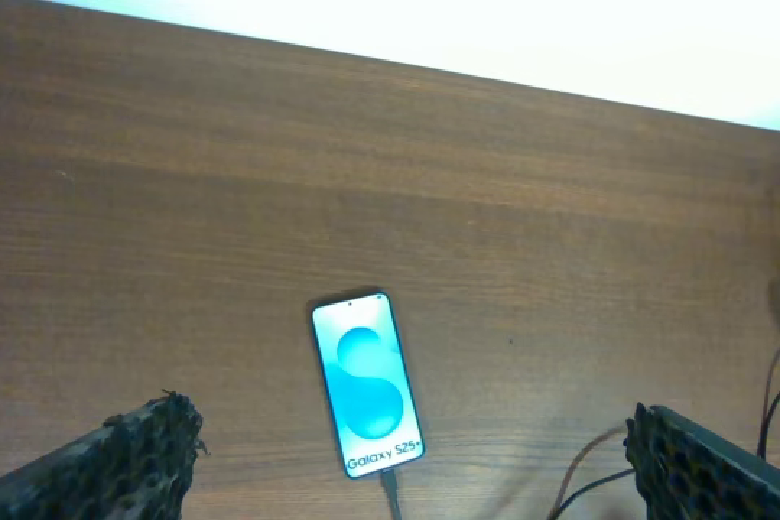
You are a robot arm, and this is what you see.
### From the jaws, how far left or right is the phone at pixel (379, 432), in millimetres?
left: 40 millimetres

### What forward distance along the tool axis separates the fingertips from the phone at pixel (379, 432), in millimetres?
~246 millimetres

